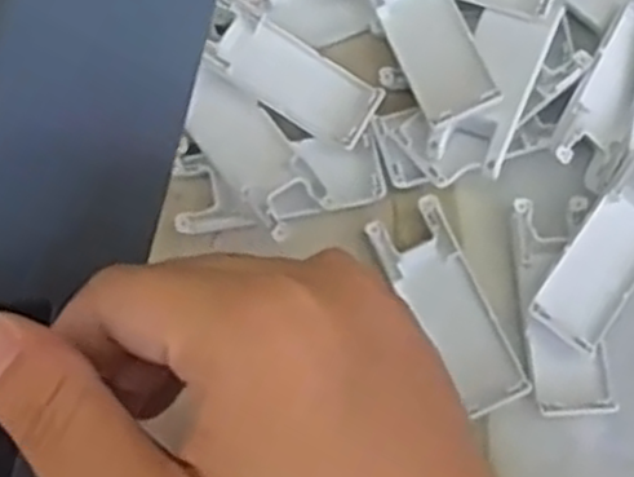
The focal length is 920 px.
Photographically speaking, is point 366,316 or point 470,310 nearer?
point 366,316

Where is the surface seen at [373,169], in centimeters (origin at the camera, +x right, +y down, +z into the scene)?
(2.9, -3.5, 46.4)

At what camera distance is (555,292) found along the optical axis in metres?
0.447

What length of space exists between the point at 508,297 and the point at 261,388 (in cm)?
29.6

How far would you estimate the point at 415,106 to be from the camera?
1.544 ft

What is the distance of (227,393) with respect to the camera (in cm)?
18.9

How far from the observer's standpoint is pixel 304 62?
1.533ft

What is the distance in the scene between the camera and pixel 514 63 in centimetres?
46.3

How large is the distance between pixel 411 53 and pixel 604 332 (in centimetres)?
16.7

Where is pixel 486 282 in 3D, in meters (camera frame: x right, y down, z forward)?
(0.085, 0.022, 0.464)

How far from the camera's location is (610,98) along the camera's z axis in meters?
0.475

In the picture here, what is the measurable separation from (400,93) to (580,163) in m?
0.099

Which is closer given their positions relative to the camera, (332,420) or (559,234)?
(332,420)

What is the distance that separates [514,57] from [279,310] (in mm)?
313

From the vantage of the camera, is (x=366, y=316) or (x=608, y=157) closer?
(x=366, y=316)

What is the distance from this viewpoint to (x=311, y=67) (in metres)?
0.468

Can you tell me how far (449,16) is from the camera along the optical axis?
46.2cm

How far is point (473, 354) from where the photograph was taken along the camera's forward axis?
443mm

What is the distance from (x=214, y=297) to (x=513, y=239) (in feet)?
0.959

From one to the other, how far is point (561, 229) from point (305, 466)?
0.310 metres

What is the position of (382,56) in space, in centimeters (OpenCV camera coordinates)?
(3.5, -9.6, 48.2)
